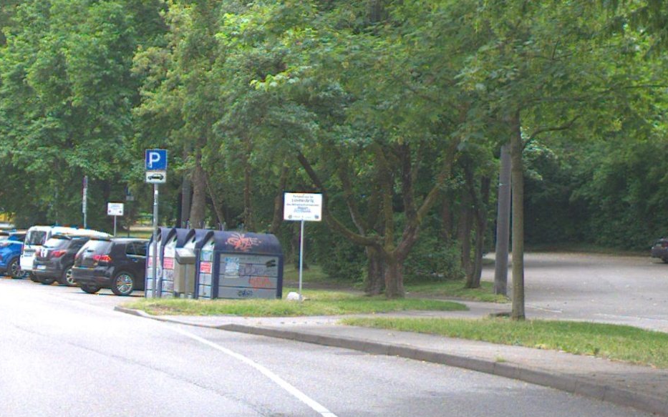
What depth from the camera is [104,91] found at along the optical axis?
72093 mm

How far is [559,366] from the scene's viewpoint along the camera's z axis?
27032 millimetres

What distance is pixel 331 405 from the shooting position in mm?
22852

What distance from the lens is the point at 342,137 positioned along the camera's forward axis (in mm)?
57724

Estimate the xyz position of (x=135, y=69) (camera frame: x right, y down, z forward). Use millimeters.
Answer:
(-5790, -4057, 71779)

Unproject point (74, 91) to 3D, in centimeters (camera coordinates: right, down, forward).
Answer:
(-802, -360, 7573)

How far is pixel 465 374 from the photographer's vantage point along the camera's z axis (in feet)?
91.6

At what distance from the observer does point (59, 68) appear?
7478 cm

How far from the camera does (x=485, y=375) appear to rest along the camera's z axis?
27552 mm

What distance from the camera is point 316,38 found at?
1495 inches

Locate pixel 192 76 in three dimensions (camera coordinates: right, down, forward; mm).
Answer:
(-3851, -3571, 66797)

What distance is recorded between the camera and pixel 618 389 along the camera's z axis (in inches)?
935
